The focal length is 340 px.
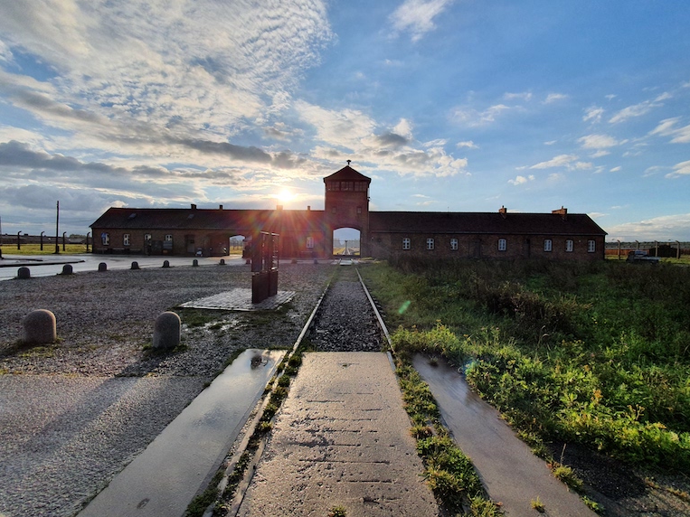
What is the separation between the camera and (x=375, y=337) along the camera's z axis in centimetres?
697

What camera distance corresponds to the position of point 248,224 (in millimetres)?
43656

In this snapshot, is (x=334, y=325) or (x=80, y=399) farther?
(x=334, y=325)

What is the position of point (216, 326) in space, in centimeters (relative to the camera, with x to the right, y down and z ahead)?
(-280, 149, 749)

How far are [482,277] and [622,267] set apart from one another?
22.0ft

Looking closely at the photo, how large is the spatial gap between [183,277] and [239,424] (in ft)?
52.2

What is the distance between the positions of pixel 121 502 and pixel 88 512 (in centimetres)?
19

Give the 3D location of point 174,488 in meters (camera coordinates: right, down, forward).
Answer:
(-1.28, 1.73, 2.57)

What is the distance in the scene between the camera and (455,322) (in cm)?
793

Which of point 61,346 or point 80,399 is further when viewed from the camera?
point 61,346

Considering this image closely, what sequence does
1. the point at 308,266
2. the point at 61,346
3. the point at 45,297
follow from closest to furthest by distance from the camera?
the point at 61,346
the point at 45,297
the point at 308,266

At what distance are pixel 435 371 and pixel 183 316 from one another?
629 centimetres

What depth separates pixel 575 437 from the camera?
11.1 ft

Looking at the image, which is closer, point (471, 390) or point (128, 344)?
point (471, 390)

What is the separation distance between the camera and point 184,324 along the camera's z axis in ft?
24.9

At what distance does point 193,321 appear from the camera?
7896 mm

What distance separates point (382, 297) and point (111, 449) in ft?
31.9

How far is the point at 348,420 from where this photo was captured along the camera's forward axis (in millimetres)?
3588

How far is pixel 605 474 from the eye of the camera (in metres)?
2.87

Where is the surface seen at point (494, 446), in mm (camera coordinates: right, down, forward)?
(1384, 1749, 3178)

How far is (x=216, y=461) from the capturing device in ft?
9.40

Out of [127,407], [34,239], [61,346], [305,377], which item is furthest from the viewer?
[34,239]

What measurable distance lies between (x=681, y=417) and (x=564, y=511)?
2593 millimetres
